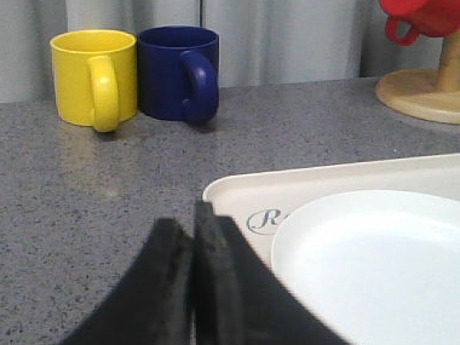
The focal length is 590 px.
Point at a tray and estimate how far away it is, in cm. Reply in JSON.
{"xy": [258, 201], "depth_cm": 47.5}
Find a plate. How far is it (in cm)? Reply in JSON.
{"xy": [436, 286], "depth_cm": 37.9}
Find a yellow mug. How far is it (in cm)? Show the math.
Location: (95, 62)
Opposite edges: (55, 82), (136, 78)
Apparent size = sqrt((136 - 55)**2 + (82 - 78)**2) = 81 px
Actual size ~ 8.3 cm
Depth = focal length * actual size / apparent size = 590 * 8.3 / 81 = 60.5 cm
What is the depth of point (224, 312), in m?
0.09
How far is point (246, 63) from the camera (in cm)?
72.2
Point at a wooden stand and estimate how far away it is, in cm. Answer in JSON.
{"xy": [444, 93], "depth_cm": 66.2}
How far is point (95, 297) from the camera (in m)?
0.37
